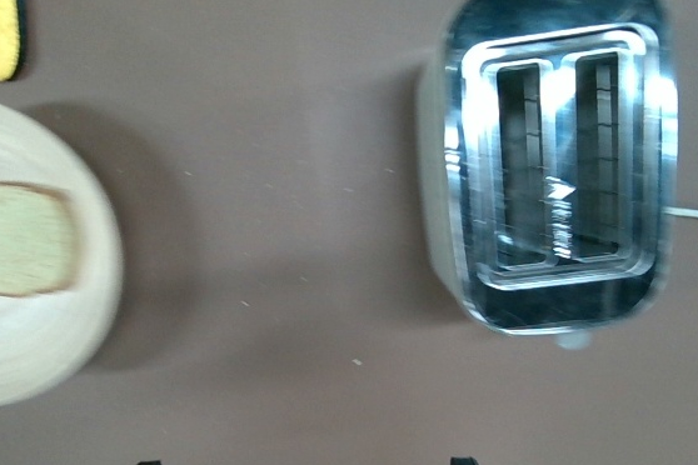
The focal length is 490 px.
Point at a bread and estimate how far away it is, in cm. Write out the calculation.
Position in the image: (6, 236)
Edges: (7, 183), (7, 295)
Apparent span = 295 − 183 = 112 px
Physical span ≈ 11.9 cm
Depth = focal length × physical span / apparent span = 490 × 11.9 / 112 = 52.1 cm
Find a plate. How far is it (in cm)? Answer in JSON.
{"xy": [4, 349], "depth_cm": 52.9}
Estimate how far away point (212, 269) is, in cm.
54.0
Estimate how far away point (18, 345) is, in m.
0.53
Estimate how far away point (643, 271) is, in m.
0.34
